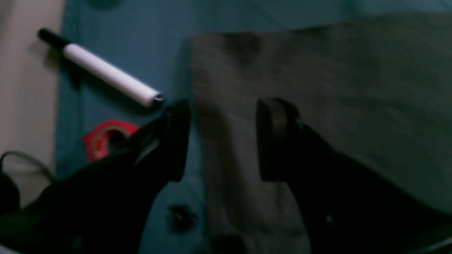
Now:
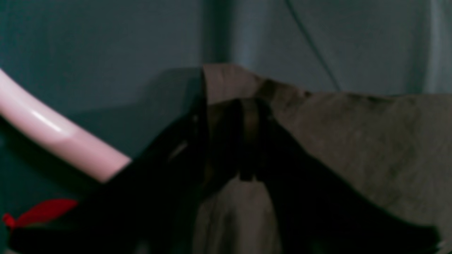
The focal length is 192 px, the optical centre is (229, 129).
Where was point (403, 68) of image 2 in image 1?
[337, 23]
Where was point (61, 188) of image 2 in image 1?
[139, 118]
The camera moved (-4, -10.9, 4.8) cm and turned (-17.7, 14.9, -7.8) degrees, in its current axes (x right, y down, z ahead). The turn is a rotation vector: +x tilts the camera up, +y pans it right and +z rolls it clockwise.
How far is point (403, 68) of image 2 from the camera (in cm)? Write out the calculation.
Same point in image 1: (337, 23)
Lens distortion: small
With the camera's turn undone = (337, 23) rotated by (17.7, -14.9, 7.8) degrees = (313, -36)
Shift in y = -36 - 68 = -104 px
Pixels from centre = -36 - 129 = -165 px
Depth = (focal length * move down - pixels from centre * move ahead) / shift = (192 * (-10.9) - (-165) * 4.8) / (-104) = (-2092.8 - (-792)) / (-104) = -1300.8 / (-104) = 12.5 cm
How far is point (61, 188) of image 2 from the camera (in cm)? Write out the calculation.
Same point in image 1: (139, 118)
Lens distortion: small
With the camera's turn undone = (139, 118) rotated by (17.7, -14.9, 7.8) degrees = (63, 26)
Shift in y = 26 - 188 = -162 px
Pixels from centre = 26 - 129 = -103 px
Depth = (focal length * move down - pixels from centre * move ahead) / shift = (192 * (-10.9) - (-103) * 4.8) / (-162) = (-2092.8 - (-494.4)) / (-162) = -1598.4 / (-162) = 9.9 cm
